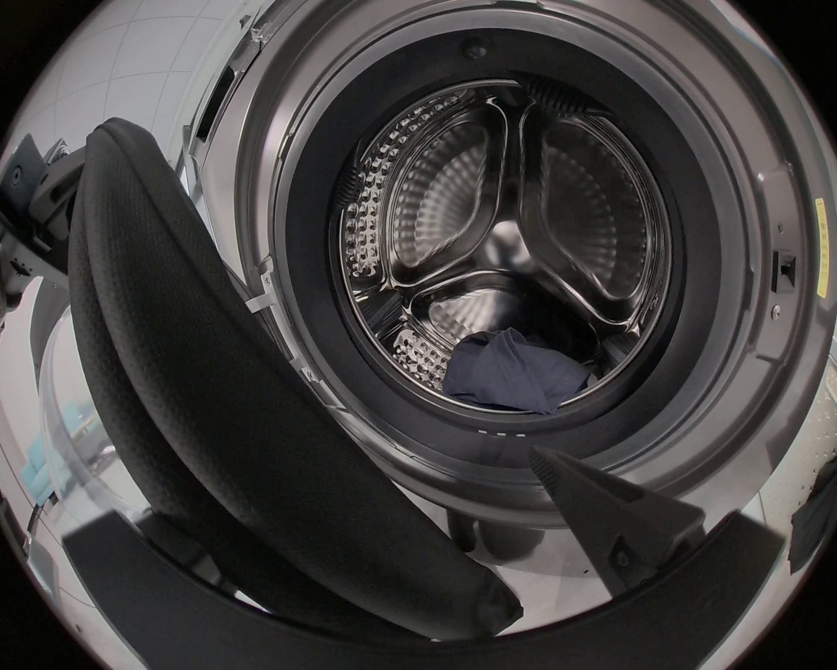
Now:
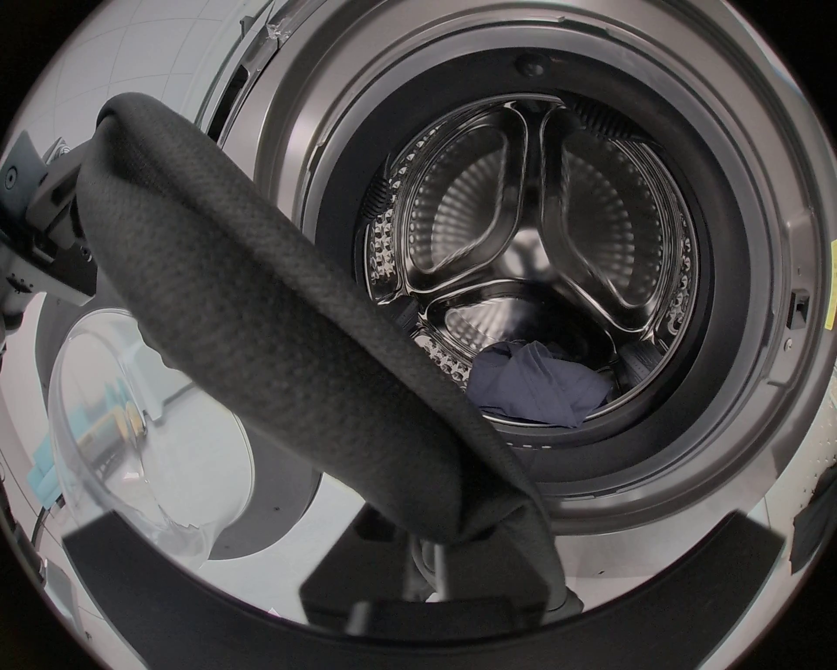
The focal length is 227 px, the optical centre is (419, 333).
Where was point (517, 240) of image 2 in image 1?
[496, 232]
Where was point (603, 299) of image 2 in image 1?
[587, 291]
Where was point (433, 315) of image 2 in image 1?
[417, 308]
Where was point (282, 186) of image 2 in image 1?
[261, 176]
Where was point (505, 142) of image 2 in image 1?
[486, 138]
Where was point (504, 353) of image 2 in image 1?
[482, 342]
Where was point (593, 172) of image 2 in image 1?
[577, 167]
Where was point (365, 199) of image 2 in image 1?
[337, 187]
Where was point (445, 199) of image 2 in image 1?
[429, 195]
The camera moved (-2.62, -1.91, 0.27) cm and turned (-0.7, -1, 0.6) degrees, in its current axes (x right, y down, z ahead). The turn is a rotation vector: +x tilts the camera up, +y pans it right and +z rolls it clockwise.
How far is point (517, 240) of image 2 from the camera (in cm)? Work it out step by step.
Same point in image 1: (496, 232)
Lens distortion: too large to triangulate
Depth by eye ≈ 32.8 cm
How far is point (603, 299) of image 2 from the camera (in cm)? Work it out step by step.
Same point in image 1: (587, 291)
Lens distortion: too large to triangulate
Depth by eye ≈ 30.9 cm
